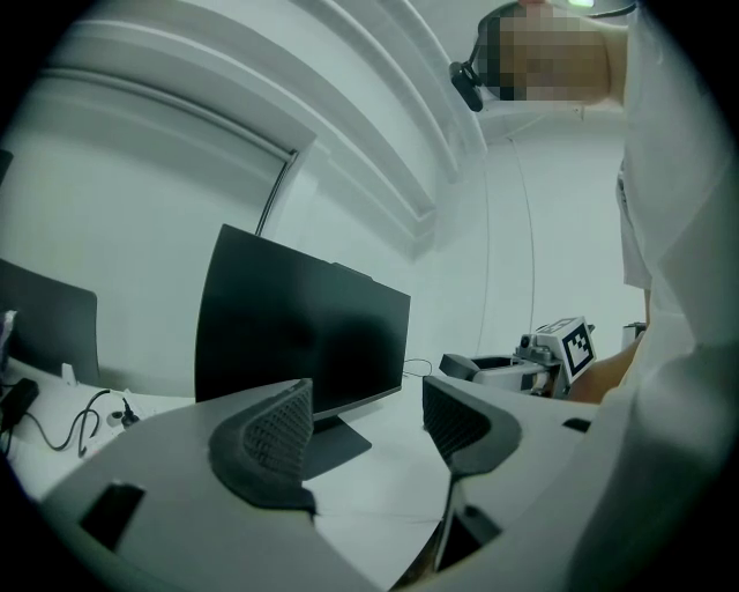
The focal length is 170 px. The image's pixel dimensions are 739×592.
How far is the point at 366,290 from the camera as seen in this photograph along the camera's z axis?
43.1 cm

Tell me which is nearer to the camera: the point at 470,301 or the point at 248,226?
the point at 248,226

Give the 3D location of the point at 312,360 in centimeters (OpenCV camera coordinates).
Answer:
(-11.4, 12.5, 31.2)

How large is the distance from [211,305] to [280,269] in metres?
0.119

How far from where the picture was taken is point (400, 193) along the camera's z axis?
1151 mm

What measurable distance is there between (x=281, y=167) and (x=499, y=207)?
1451 millimetres

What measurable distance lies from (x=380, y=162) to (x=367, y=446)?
1377 mm

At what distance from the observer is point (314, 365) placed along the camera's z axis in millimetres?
315

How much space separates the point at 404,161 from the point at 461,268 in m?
0.823

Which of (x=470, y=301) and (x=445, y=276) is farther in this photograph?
(x=445, y=276)

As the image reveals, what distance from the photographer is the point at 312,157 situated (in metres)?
0.612

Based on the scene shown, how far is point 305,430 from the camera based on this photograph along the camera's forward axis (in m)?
0.074

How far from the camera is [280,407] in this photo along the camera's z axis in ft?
0.192

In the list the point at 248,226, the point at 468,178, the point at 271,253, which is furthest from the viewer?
the point at 468,178

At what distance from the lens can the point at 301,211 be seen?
0.615m

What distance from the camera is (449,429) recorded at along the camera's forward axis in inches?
2.52

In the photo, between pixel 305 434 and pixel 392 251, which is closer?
pixel 305 434

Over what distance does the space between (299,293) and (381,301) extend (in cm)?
24.0

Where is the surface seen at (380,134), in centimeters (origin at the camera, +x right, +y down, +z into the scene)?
(4.7, -88.5, 75.4)

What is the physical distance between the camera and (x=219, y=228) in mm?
547

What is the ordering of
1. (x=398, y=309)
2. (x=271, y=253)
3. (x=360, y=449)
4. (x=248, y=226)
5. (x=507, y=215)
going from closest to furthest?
1. (x=271, y=253)
2. (x=360, y=449)
3. (x=398, y=309)
4. (x=248, y=226)
5. (x=507, y=215)

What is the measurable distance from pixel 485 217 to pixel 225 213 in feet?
5.143

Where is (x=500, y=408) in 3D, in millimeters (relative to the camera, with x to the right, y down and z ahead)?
(46, 40, 47)
